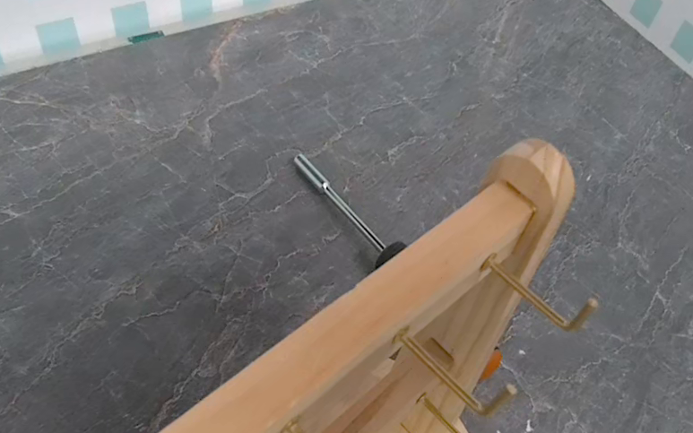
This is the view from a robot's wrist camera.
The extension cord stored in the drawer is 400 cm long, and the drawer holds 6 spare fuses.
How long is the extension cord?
400 cm
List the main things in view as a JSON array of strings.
["wooden rack", "gold-coloured hooks", "metal-shafted tool", "grey marbled surface", "teal and white checked edging"]
how far away is the spot at pixel (260, 38) from the camera in this shot
[mm]
540 millimetres
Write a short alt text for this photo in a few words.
Wooden rack with brass hooks beside a metal-shafted tool
camera to the spot at pixel (623, 63) distance pls
[mm]
598 millimetres
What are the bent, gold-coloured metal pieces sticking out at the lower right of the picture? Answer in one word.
Hooks
For this image, determine the depth of the jewelry display stand at pixel (232, 389). [mm]
141 millimetres
